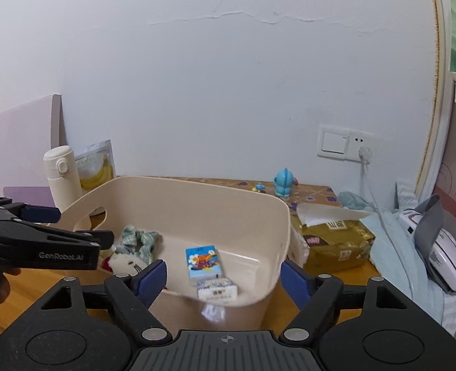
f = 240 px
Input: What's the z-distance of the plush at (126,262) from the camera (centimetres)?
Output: about 29.3 centimeters
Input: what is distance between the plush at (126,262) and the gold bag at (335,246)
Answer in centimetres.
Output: about 29.8 centimeters
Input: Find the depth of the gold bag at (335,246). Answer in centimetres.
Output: about 32.0 centimeters
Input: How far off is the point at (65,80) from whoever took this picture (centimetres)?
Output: about 57.3 centimeters
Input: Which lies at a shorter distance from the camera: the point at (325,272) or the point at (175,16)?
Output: the point at (325,272)
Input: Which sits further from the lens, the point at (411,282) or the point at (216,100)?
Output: the point at (216,100)
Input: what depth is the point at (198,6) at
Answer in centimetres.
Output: about 48.7 centimeters
